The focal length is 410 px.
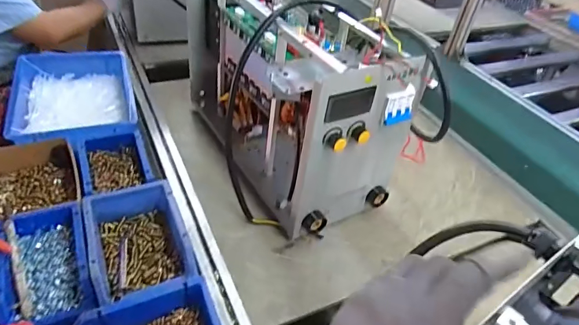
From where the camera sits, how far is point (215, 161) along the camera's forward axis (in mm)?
804

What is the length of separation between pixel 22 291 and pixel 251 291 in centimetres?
28.7

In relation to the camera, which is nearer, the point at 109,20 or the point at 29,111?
the point at 29,111

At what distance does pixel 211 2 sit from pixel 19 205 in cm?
49.1

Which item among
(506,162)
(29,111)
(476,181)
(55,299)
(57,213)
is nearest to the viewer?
(55,299)

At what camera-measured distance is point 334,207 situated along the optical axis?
683mm

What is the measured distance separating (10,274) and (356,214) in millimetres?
519

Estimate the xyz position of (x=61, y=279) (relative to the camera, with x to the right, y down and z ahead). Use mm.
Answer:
(-298, 152, 530)

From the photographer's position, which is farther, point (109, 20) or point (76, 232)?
point (109, 20)

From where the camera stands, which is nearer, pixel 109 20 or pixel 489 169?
pixel 489 169

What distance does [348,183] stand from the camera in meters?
0.661

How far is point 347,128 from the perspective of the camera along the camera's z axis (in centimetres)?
56.1

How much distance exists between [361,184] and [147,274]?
35.9cm

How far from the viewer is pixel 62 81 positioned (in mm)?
857

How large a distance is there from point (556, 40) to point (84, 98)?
1.730 m

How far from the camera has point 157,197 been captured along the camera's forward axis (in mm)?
631

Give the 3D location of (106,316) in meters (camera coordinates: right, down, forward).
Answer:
(-0.202, 0.171, 0.450)

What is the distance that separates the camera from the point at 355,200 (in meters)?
0.702

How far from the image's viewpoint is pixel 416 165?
0.871 metres

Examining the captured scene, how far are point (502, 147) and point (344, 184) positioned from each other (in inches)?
21.12

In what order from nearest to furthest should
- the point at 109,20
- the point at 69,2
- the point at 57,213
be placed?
the point at 57,213, the point at 109,20, the point at 69,2

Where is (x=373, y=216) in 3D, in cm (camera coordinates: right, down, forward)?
(15.6, 10.1, 75.5)

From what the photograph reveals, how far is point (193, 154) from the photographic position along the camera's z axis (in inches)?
31.90
